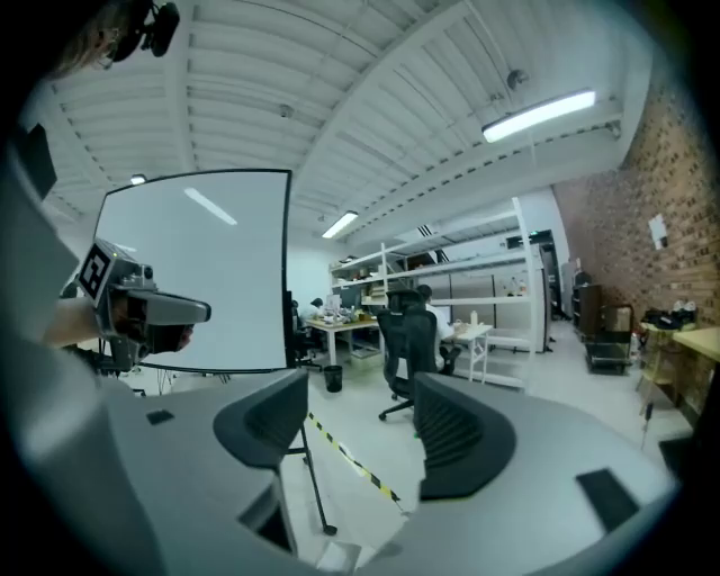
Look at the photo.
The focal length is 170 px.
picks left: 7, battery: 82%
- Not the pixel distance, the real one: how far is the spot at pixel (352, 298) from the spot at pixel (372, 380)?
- 1.31 m.
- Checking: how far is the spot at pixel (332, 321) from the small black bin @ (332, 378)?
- 0.88 m.
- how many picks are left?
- There are 7 picks left.
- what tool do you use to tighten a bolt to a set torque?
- A torque wrench
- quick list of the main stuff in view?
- Gripper jaws, whiteboard, office chair, shelves, desks, ceiling lights, brick wall, floor tape
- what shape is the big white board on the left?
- It's roughly rectangular.
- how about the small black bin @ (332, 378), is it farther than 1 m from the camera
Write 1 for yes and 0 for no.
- 1
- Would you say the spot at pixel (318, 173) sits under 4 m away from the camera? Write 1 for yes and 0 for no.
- 1
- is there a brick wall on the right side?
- Yes, there is.
